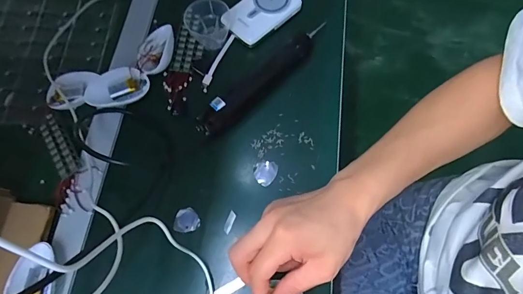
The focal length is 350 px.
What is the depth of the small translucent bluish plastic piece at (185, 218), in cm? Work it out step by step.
Edge pixels: (173, 221), (200, 221)
Physical span parallel to the image plane: about 3.3 cm
Apparent span = 200 - 173 = 27 px
Distance = focal length * physical span / apparent span = 350 * 3.3 / 27 = 42.8 cm
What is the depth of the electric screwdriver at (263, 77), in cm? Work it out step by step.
Edge pixels: (197, 124), (326, 23)
Physical span parallel to the image plane: about 22.6 cm
Apparent span = sqrt((326 - 197)^2 + (124 - 23)^2) = 164 px
Distance = focal length * physical span / apparent span = 350 * 22.6 / 164 = 48.2 cm
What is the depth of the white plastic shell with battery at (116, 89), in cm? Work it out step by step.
Edge pixels: (83, 97), (148, 78)
Physical span parallel to the image plane: about 9.4 cm
Apparent span = sqrt((148 - 83)^2 + (97 - 78)^2) = 68 px
Distance = focal length * physical span / apparent span = 350 * 9.4 / 68 = 48.4 cm
